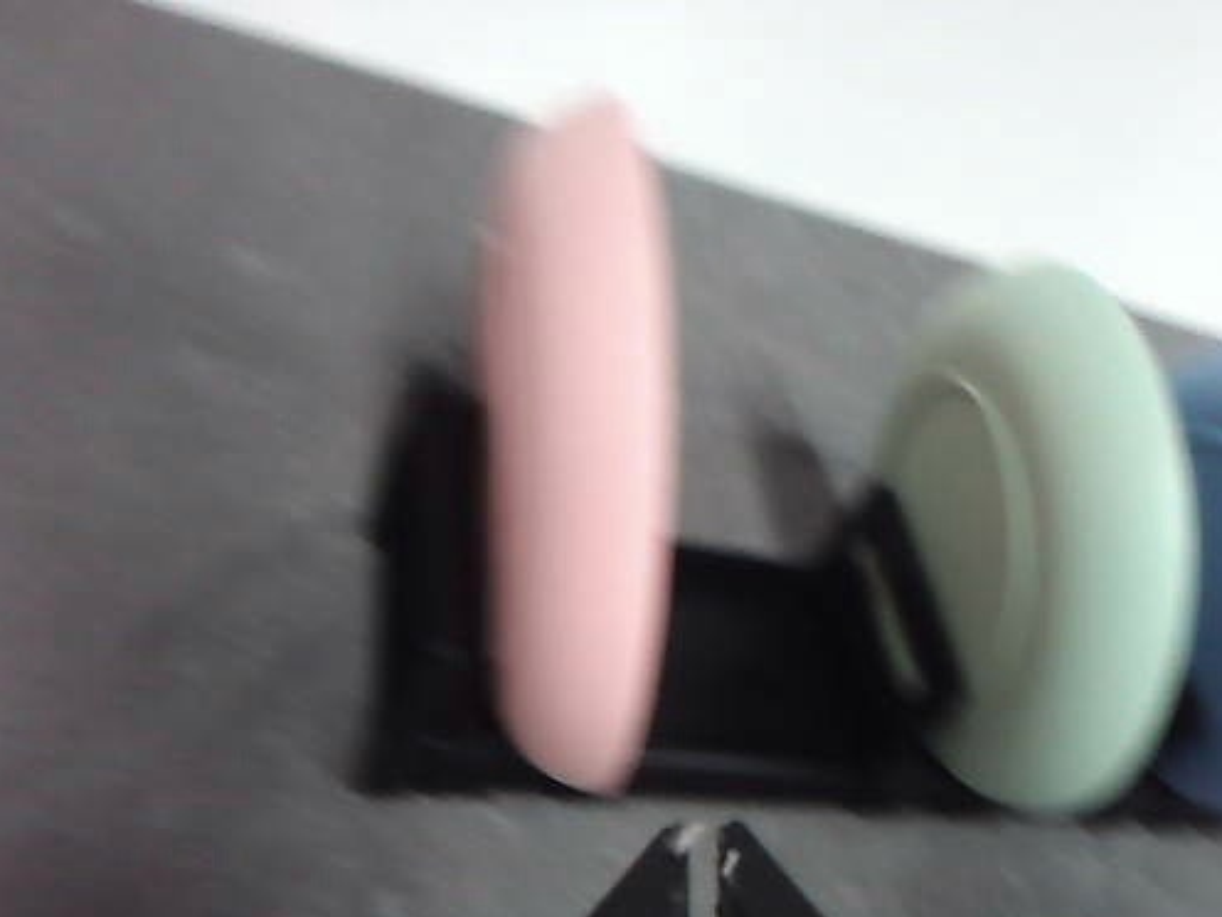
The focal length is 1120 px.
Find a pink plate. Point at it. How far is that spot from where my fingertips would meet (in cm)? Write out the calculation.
Where the fingertips would meet: at (713, 862), depth ≈ 12.3 cm
Pink plate: at (577, 309), depth ≈ 24.0 cm
Ahead = object depth - fingertip depth = 24.0 - 12.3 = 11.7 cm
Right of the fingertips ≈ -2.8 cm
Down from the fingertips ≈ -9.1 cm
Straight-line distance = √(ahead² + right² + down²) = √(11.7² + (-2.8)² + (-9.1)²) = 15.1 cm
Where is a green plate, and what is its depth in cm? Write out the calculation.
Pixel: (1033, 467)
Edges: (1001, 277), (1094, 806)
Size in the image = √((1094 - 1001)² + (806 - 277)²) = 537 px
Physical size ≈ 17.8 cm
Distance from the camera = focal length × physical size / size in the image = 1120 × 17.8 / 537 = 37.1 cm
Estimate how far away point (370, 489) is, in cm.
43.3
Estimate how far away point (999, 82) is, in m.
0.725
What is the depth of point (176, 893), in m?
0.310
